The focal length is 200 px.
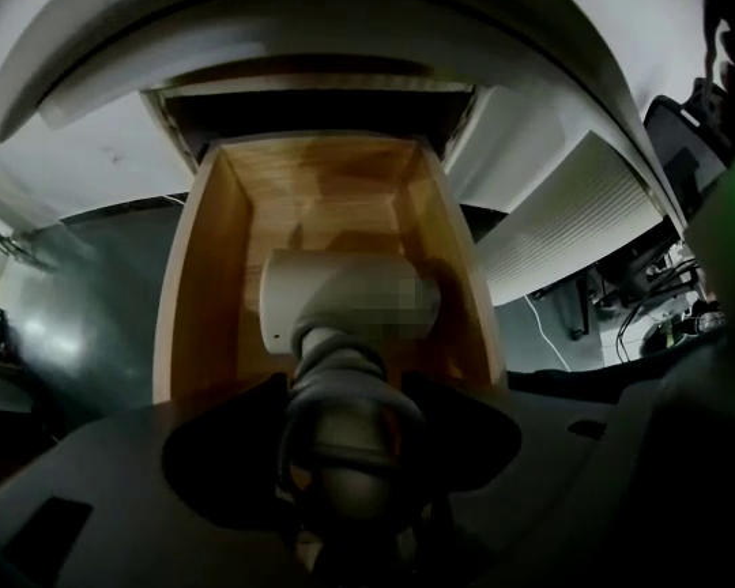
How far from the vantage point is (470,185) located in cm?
84.0

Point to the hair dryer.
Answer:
[336,302]

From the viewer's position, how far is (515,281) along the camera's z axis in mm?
719

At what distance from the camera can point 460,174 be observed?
2.521ft

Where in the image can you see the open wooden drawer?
[202, 272]

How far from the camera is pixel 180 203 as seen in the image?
2.315 feet
